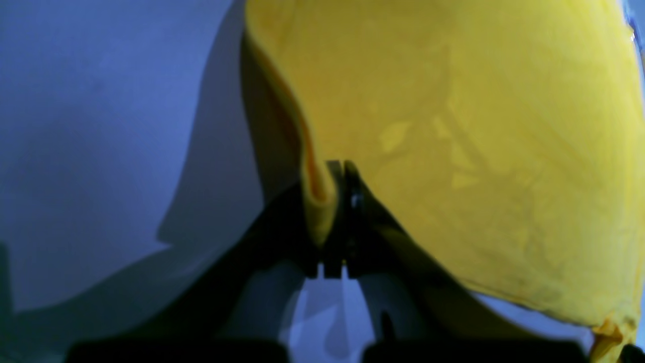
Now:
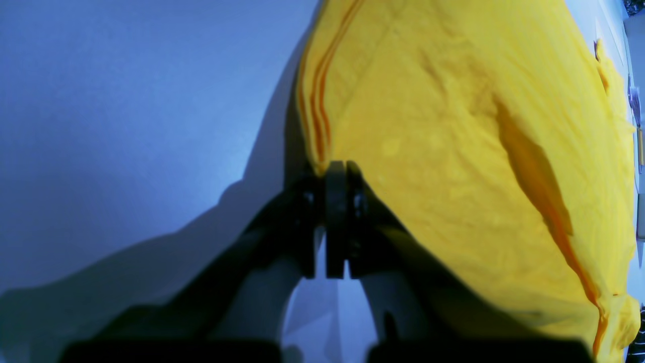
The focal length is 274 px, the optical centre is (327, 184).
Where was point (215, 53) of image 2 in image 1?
out of view
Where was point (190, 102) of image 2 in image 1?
out of view
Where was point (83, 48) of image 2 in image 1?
out of view
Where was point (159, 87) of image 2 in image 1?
out of view
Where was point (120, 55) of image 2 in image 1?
out of view
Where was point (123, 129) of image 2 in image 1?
out of view
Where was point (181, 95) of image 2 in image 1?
out of view
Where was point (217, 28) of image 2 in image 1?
out of view
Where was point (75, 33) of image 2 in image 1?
out of view
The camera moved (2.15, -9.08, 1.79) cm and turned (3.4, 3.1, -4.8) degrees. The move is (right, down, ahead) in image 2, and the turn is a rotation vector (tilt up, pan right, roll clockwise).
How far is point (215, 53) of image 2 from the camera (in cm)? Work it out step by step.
In image 1: out of view, so can't triangulate
Depth by eye ≈ 10.8 cm
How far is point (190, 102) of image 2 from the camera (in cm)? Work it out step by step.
In image 1: out of view, so can't triangulate
Depth by eye ≈ 10.3 cm
